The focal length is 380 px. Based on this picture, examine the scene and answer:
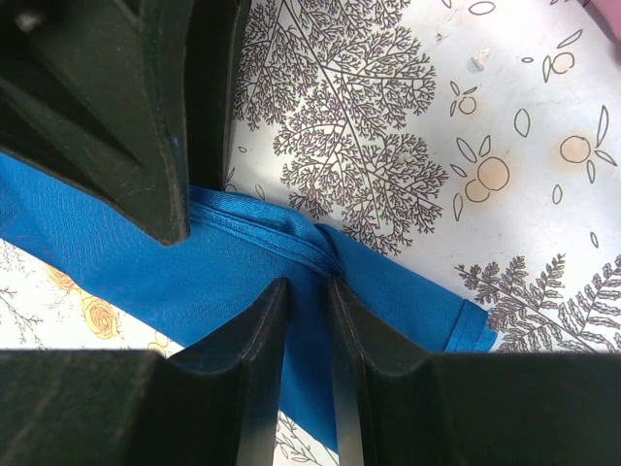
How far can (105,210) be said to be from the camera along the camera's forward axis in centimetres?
16.7

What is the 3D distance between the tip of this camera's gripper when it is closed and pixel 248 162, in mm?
58

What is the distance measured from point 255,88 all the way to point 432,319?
11.3 centimetres

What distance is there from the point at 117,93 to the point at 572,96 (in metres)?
0.132

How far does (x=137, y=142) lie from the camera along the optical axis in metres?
0.107

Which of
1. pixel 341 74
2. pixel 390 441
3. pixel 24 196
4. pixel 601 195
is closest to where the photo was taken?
pixel 390 441

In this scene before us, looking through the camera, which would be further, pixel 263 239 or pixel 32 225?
pixel 32 225

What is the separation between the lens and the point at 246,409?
2.61 inches

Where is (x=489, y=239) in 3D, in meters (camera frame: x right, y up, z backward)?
(0.062, -0.001, -0.132)

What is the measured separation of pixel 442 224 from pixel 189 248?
0.335 feet

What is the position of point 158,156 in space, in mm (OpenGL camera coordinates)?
(-44, 23, -110)

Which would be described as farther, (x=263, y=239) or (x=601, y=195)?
(x=263, y=239)

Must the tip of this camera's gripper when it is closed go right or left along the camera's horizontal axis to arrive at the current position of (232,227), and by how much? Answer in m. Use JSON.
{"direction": "left", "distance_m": 0.030}

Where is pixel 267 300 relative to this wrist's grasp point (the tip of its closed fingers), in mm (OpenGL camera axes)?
(-12, 0, 34)

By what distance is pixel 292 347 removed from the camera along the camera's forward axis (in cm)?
14.6

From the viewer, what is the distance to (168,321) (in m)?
0.177

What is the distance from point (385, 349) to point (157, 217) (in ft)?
0.295

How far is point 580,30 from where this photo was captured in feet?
0.366

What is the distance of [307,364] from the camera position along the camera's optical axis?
14.6 centimetres

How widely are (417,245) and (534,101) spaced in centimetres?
6.0

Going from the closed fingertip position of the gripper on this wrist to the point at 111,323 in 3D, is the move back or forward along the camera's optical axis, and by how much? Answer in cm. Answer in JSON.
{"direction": "forward", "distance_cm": 6.6}

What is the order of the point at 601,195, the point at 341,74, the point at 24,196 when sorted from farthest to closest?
the point at 24,196
the point at 341,74
the point at 601,195

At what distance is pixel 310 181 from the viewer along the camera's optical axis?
153 millimetres

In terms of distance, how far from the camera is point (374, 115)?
139mm

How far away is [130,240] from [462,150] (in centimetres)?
14.1

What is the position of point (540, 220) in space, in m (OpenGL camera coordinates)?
(0.076, 0.005, -0.125)

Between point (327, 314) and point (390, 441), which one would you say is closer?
point (390, 441)
